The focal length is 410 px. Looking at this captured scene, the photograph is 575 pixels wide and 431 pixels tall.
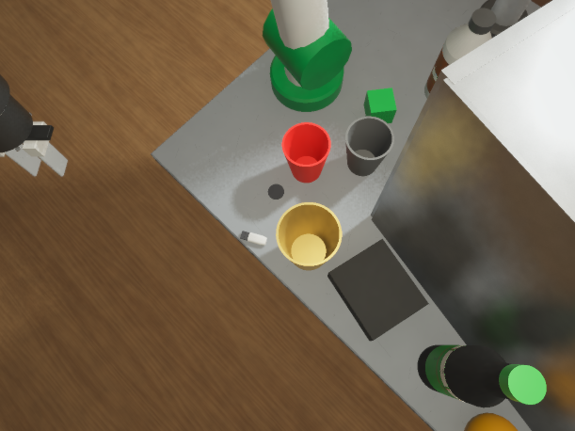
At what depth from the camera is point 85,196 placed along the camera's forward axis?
157.9 centimetres

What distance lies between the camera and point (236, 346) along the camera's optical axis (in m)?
1.391

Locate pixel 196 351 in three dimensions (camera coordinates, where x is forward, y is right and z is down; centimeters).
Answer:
(139.2, -30.7, 45.8)

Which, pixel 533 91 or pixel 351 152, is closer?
pixel 533 91

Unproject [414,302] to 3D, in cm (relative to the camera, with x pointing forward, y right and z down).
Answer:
(54.8, 16.9, 11.5)

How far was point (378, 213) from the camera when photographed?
22.58 inches

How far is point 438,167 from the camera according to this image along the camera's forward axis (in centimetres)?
36.6

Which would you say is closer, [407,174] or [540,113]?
[540,113]

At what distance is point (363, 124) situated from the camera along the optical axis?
0.593 meters

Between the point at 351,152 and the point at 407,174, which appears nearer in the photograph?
the point at 407,174

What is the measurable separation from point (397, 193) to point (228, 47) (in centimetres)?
149.3

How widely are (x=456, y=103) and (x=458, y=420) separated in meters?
0.433

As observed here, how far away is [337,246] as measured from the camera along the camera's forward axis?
50.5 cm

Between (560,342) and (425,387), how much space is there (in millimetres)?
238

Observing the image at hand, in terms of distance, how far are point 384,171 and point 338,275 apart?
0.187 metres

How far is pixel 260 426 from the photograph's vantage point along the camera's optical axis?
1.315 m

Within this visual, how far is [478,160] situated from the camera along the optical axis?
1.013 ft
